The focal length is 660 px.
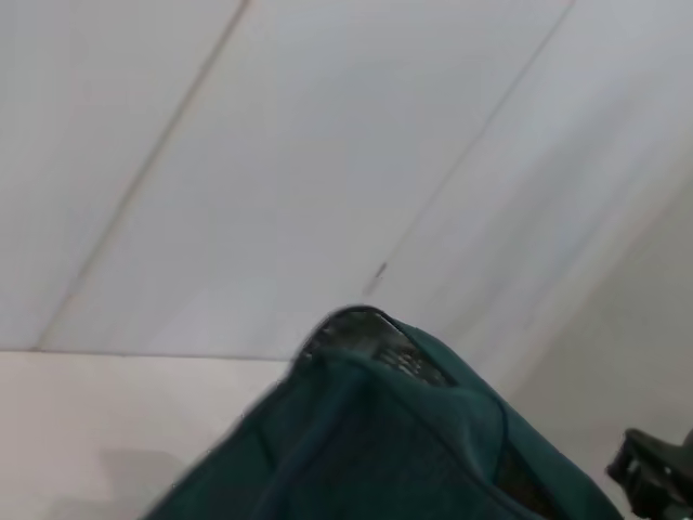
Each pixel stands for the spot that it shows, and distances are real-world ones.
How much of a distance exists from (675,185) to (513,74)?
3.390 ft

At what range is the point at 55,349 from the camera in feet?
1.576

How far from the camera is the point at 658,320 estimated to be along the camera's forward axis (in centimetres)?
162.3

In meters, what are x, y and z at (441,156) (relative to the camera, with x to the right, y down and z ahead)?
(0.107, -0.112, 0.693)

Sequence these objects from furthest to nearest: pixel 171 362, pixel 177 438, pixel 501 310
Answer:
pixel 501 310 > pixel 171 362 > pixel 177 438

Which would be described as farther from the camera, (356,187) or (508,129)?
(508,129)

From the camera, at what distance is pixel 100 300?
18.91 inches

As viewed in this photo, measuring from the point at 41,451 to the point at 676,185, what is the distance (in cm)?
152.8

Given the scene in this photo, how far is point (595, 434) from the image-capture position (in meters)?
1.686

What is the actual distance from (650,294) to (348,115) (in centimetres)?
133.6

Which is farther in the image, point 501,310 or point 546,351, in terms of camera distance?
point 546,351

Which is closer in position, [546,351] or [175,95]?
[175,95]

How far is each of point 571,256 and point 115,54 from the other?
109.5 centimetres

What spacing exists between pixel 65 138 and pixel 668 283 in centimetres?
156.3

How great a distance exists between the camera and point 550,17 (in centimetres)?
67.1

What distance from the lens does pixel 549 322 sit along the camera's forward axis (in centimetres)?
151.8

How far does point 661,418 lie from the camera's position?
162.8 cm

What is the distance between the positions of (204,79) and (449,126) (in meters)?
0.316

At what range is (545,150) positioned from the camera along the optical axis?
87.4cm

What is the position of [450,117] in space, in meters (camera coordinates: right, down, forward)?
(0.111, -0.145, 0.657)

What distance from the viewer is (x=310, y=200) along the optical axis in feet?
1.905

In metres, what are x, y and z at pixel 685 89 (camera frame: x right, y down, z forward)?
(0.588, -0.296, 1.131)

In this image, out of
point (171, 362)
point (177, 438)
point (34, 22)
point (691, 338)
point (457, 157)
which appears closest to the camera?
point (34, 22)
